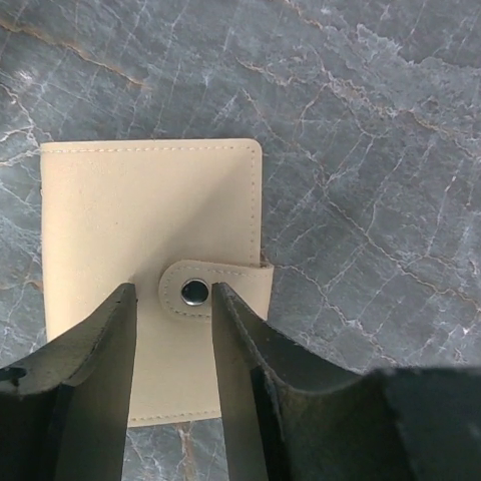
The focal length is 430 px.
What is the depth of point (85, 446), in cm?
6.7
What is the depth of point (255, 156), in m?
0.158
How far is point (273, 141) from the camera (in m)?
0.167
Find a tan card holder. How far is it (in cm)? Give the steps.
Pixel: (152, 200)
Endpoints: (154, 141), (161, 422)
Apparent size = sqrt((161 - 154)^2 + (422 - 141)^2) = 281 px
Actual size: about 10.6 cm
Depth = focal length * actual size / apparent size = 430 * 10.6 / 281 = 16.2 cm
